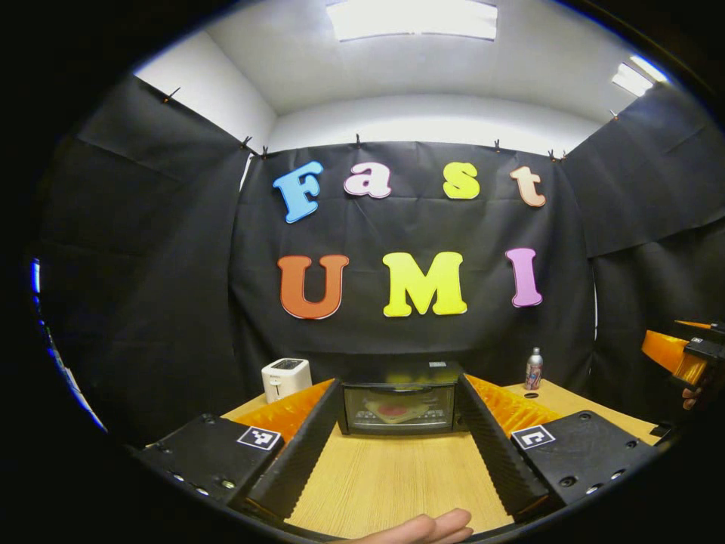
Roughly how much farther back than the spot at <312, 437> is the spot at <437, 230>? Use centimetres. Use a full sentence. Behind the spot at <312, 437>, at a greater camera distance, sits the spot at <437, 230>, by 89.1 cm.
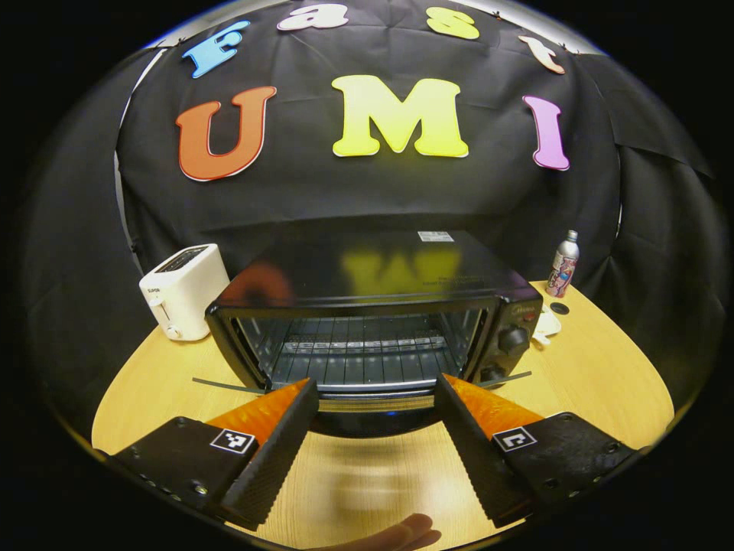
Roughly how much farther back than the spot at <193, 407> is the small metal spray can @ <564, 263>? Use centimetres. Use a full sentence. Behind the spot at <193, 407>, at a greater camera distance, sits the small metal spray can @ <564, 263>, by 17.4 cm.
